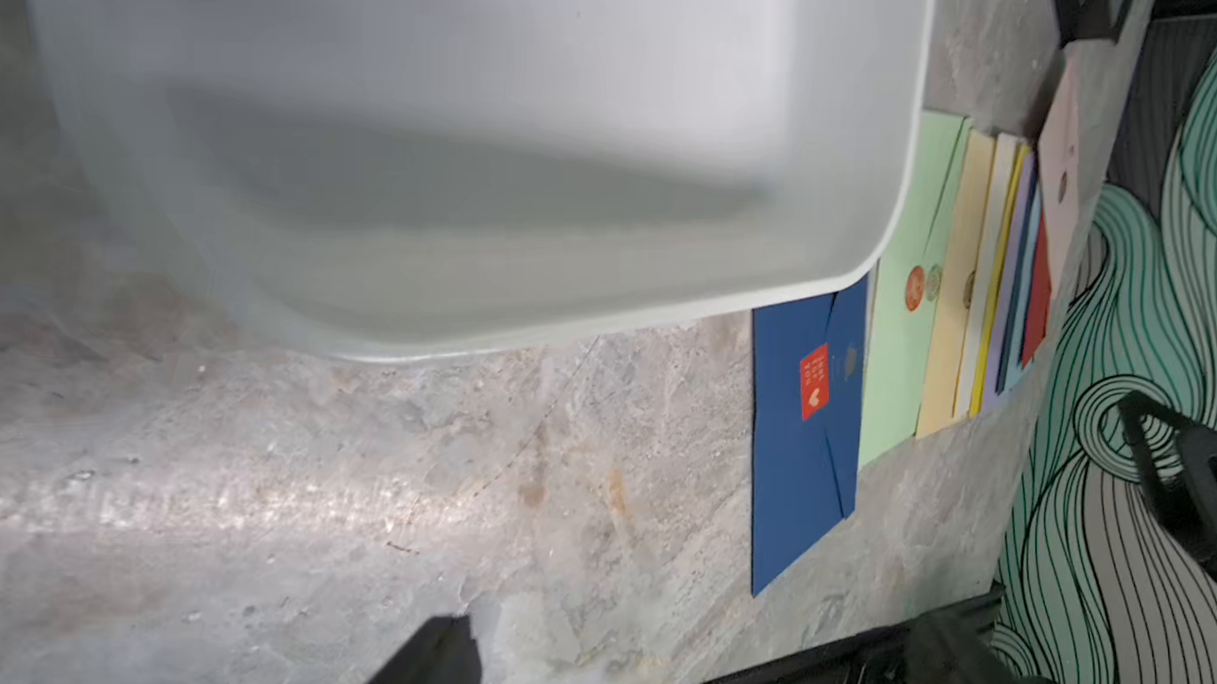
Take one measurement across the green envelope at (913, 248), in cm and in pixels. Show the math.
Physical span: about 22.0 cm
Endpoints: (877, 455), (938, 114)
Apparent span = sqrt((938 - 877)^2 + (455 - 114)^2) = 346 px
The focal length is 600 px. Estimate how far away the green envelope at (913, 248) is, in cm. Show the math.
Distance = focal length * physical span / apparent span = 600 * 22.0 / 346 = 38.2 cm
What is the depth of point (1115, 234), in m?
0.753
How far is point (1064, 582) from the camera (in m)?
0.726
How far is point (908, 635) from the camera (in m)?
0.519
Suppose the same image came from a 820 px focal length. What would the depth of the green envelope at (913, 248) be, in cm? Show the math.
Distance = focal length * physical span / apparent span = 820 * 22.0 / 346 = 52.1 cm
